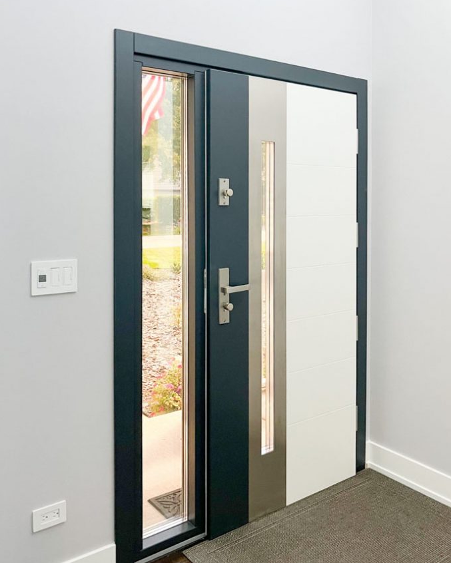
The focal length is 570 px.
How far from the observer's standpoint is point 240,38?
229 cm

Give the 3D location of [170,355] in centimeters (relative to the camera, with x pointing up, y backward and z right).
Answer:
(-30, -228, -22)

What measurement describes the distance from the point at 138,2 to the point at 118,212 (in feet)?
2.44

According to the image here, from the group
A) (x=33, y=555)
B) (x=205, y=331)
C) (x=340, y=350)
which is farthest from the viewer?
(x=340, y=350)

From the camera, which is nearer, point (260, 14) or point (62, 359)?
point (62, 359)

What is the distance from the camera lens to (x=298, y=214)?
8.24ft

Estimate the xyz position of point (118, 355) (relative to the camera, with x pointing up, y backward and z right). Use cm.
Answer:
(-27, -206, -39)

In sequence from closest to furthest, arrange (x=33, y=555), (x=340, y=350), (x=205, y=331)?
(x=33, y=555) < (x=205, y=331) < (x=340, y=350)

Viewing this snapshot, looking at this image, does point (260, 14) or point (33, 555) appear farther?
point (260, 14)

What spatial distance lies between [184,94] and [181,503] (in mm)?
1656

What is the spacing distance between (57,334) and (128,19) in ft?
3.68

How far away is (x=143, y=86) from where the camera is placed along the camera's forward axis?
2104 millimetres

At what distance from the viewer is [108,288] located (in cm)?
203

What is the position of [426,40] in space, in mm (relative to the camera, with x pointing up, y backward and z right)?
(1092, -2553, 907)

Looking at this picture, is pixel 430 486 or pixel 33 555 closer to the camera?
pixel 33 555

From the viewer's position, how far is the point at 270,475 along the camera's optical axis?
2496mm

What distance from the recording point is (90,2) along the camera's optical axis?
1902 mm

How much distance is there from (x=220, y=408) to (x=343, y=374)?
0.76 metres

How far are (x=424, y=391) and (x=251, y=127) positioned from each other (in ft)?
4.83

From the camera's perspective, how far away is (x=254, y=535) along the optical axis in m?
2.34

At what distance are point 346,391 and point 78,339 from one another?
1.42 m

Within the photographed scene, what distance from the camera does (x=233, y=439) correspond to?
2365 millimetres

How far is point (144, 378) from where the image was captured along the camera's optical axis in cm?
222
